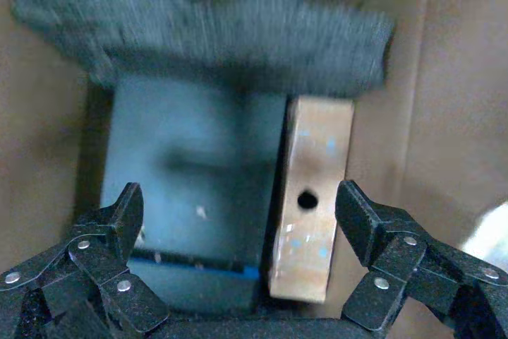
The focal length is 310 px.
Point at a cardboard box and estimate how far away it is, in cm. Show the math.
Position in the image: (310, 234)
Opposite edges: (291, 299), (322, 98)
Apparent span = √((322 − 291)² + (299 − 98)²) = 203 px
Real span ≈ 18.7 cm
Depth = focal length × real span / apparent span = 310 × 18.7 / 203 = 28.6 cm
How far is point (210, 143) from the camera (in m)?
0.306
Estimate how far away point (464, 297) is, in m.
0.089
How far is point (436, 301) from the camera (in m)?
0.096
